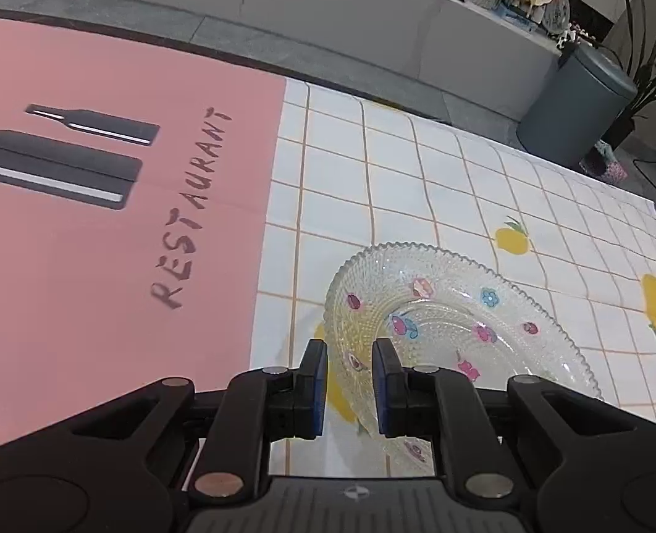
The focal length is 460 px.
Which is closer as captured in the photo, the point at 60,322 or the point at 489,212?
the point at 60,322

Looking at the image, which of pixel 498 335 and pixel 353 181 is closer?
pixel 498 335

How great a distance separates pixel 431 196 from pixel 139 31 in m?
1.10

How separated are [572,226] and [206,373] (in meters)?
0.37

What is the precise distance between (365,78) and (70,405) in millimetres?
1312

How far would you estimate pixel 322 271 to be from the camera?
0.882 ft

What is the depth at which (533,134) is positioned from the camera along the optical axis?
1.39 m

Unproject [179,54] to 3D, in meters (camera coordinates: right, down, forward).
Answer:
(-0.132, -0.182, 0.357)

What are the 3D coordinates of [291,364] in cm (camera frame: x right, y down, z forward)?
(-1.8, 4.9, 22.8)

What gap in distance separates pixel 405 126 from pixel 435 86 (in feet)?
3.79

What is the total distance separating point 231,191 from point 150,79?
5.24 inches

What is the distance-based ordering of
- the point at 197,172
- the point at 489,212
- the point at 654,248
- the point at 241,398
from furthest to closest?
the point at 654,248, the point at 489,212, the point at 197,172, the point at 241,398

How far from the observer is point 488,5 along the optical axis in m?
1.26

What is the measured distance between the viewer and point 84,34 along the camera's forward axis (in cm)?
32.8

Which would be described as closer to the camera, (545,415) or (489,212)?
(545,415)

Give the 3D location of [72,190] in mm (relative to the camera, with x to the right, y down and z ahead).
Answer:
(-150, -42, 238)

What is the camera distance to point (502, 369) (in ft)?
0.67

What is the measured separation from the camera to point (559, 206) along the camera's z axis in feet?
1.39

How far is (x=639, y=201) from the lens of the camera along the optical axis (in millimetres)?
538

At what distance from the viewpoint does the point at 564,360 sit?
0.21m

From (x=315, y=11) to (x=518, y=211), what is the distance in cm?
111.7

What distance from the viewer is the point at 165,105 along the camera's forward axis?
12.16 inches

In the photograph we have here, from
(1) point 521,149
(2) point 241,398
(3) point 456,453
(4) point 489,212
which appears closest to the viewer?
(3) point 456,453
